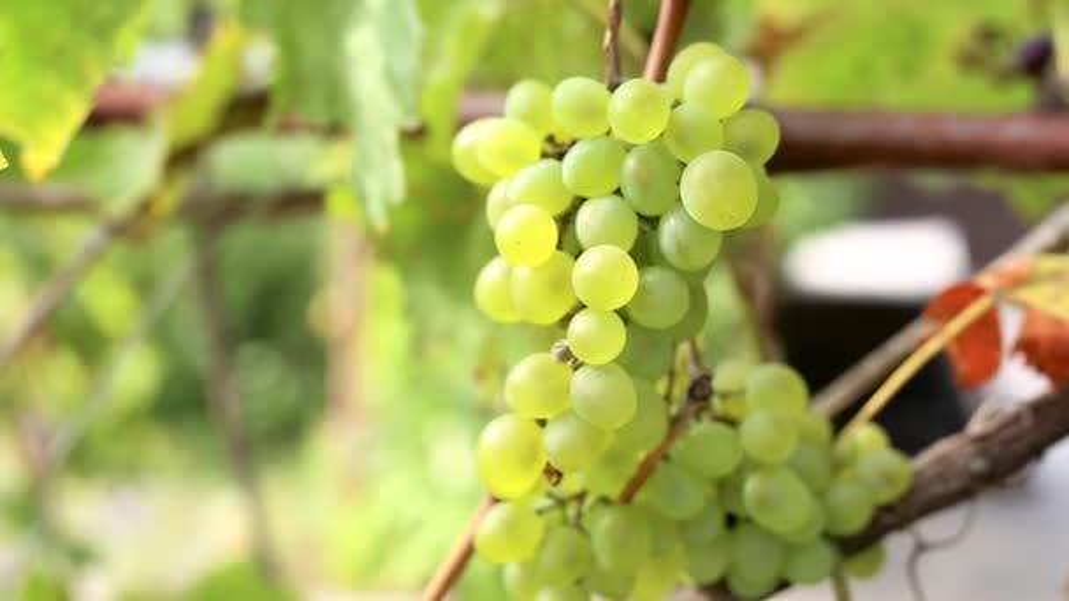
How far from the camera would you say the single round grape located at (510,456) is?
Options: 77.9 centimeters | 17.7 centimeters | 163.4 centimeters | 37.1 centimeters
37.1 centimeters
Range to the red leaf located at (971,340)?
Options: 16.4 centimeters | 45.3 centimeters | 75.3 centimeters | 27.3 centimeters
45.3 centimeters
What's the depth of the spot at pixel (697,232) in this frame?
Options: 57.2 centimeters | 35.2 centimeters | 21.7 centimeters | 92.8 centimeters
35.2 centimeters
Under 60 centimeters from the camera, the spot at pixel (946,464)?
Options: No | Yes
Yes
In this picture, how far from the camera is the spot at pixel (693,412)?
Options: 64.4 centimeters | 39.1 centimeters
39.1 centimeters
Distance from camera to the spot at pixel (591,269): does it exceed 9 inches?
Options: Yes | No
Yes
